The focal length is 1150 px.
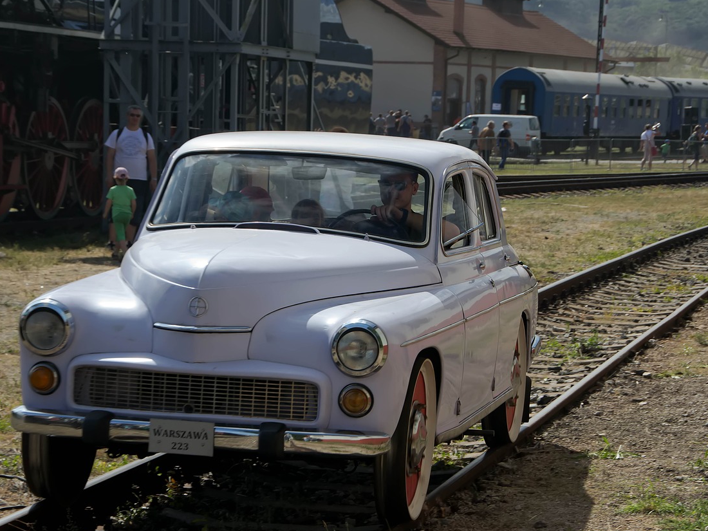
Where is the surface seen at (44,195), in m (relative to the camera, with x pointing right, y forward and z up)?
(-4.64, 17.26, 1.05)

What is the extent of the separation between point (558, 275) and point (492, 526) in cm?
944

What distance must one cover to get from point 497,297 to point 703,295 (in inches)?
271

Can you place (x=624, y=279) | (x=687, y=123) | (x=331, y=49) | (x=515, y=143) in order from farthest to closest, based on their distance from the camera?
(x=687, y=123), (x=515, y=143), (x=331, y=49), (x=624, y=279)

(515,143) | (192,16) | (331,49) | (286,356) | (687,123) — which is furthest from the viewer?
(687,123)

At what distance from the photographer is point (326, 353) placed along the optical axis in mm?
4460

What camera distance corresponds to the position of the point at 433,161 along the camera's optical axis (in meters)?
5.74

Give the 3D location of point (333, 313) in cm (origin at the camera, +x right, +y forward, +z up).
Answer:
(-8, 464, -19)

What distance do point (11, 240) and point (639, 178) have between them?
22.2 metres

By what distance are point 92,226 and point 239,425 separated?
1350 centimetres

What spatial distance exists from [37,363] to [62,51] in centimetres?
1320

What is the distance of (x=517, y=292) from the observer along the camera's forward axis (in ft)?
21.2

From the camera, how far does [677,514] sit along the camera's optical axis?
5.39 m

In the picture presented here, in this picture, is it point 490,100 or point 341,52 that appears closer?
point 341,52

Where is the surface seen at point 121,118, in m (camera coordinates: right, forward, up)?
(-3.21, 15.88, 2.04)

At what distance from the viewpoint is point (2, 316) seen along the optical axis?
10104 millimetres

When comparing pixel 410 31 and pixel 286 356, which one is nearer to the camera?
pixel 286 356

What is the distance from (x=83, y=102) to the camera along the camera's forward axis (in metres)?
17.8

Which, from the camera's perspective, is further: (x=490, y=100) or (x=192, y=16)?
(x=490, y=100)

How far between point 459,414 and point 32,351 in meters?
2.00

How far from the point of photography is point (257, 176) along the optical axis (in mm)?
5699

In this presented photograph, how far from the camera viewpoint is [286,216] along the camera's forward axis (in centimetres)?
555

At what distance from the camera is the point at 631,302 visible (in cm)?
1220
